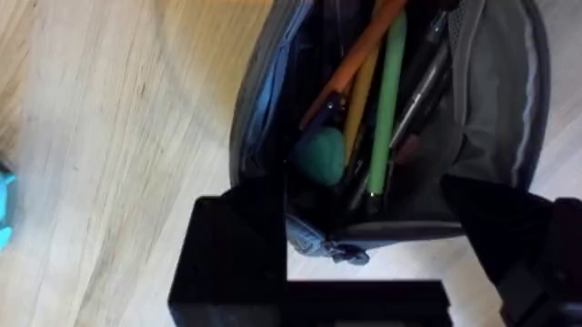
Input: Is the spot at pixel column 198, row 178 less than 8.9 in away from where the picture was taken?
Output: Nope.
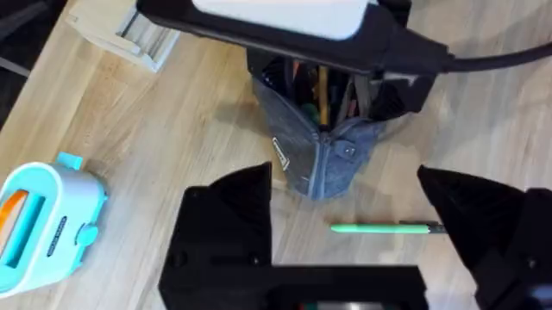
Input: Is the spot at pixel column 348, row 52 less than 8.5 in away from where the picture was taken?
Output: Yep.
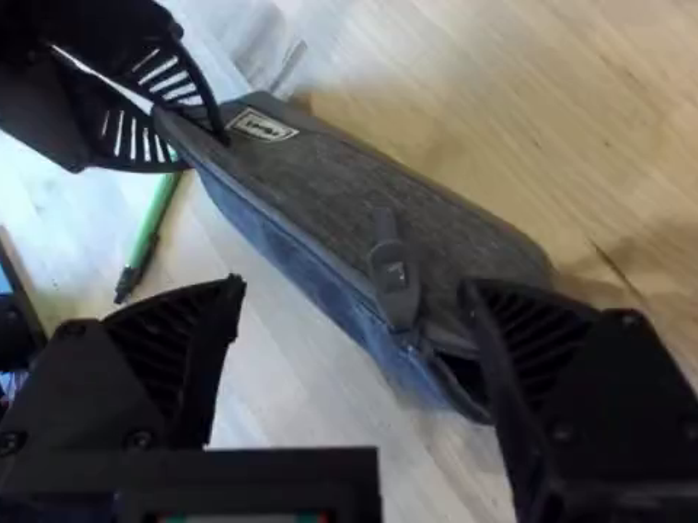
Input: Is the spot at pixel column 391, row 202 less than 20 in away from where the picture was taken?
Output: Yep.
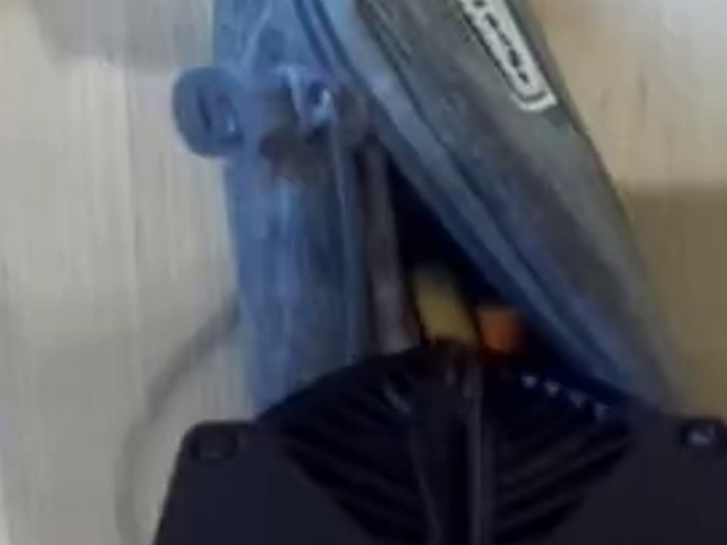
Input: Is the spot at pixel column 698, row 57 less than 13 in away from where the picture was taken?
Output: Yep.
